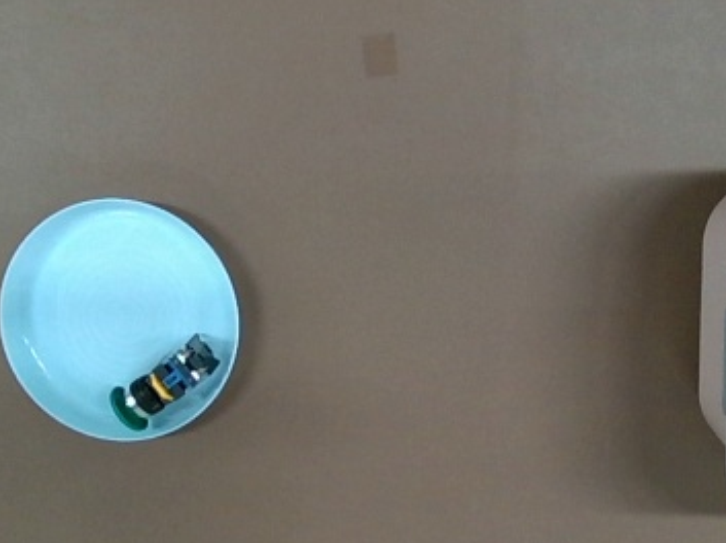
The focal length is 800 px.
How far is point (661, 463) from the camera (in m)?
0.594
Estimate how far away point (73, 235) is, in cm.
60.5
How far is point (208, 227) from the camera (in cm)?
59.9
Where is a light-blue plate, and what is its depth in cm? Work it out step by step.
Pixel: (114, 280)
Edge pixels: (118, 200), (118, 439)
Span in the image = 439 - 200 = 239 px
Actual span: about 18.0 cm
Distance from the camera = focal length * actual span / span in the image = 800 * 18.0 / 239 = 60.3 cm
